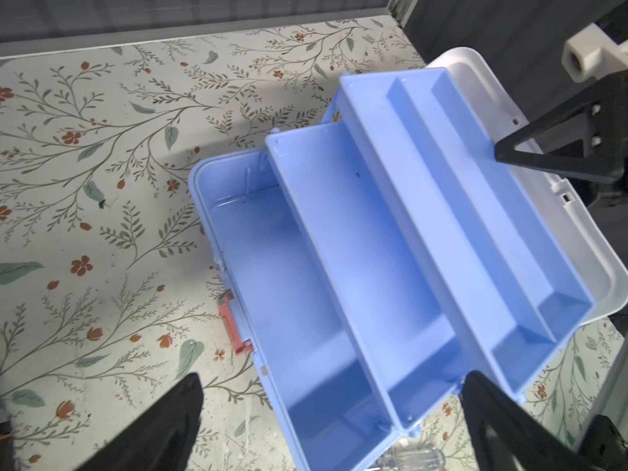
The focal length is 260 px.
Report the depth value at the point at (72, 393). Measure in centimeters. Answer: 23.0 cm.
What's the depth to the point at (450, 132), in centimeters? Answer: 22.7 cm.
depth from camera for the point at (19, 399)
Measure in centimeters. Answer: 22.2 cm.
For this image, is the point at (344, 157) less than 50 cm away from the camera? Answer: Yep.
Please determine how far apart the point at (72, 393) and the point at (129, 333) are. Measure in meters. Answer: 0.053 m.
